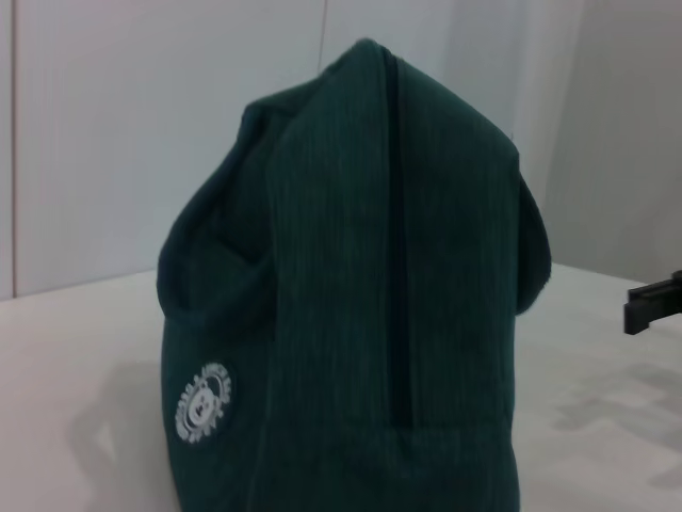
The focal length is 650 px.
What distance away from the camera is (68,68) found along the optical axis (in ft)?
1.619

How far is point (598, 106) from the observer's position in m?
1.429

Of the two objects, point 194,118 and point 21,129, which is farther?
point 194,118

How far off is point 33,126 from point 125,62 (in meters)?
0.095

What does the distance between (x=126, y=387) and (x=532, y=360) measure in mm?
274

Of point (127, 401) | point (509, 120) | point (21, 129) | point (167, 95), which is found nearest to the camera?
point (127, 401)

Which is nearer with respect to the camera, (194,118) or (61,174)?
(61,174)

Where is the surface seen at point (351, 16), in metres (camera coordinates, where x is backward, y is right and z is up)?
(-0.773, 0.020, 0.287)

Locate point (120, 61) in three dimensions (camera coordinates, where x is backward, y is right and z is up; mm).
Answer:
(-530, -172, 160)

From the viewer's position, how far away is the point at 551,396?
16.07 inches

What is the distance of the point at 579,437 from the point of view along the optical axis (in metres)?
0.359

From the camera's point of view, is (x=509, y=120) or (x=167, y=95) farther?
(x=509, y=120)

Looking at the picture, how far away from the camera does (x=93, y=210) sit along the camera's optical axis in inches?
21.43

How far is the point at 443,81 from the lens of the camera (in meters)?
1.013

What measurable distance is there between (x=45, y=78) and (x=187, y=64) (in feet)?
0.458

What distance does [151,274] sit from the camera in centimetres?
56.5

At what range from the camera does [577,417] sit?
38.2 cm

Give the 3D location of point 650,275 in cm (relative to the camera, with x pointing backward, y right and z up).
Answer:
(-142.3, 68.6, -3.6)

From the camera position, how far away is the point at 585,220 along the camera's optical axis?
4.844 feet

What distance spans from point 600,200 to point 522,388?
3.820 feet

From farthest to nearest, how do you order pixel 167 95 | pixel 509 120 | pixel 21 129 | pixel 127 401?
pixel 509 120
pixel 167 95
pixel 21 129
pixel 127 401

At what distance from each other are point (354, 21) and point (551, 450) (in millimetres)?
591

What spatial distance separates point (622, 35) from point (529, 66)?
0.866 feet
